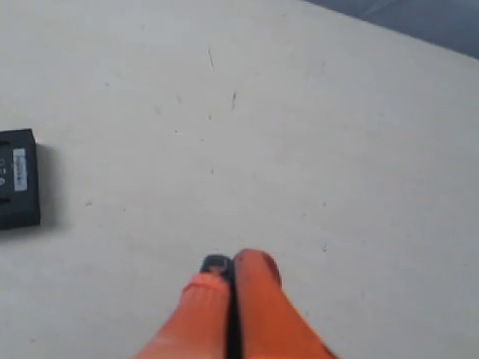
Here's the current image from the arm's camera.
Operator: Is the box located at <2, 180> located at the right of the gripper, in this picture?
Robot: no
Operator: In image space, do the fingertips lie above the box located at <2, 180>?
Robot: no
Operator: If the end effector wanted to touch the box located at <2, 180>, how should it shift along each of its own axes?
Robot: 7.4in left, 3.4in down, 10.9in forward
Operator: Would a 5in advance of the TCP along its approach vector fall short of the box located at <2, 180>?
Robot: yes
